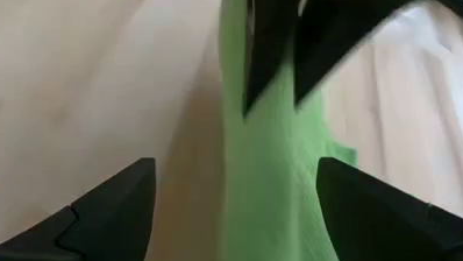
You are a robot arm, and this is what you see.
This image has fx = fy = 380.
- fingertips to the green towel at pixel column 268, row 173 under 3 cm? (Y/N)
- Y.
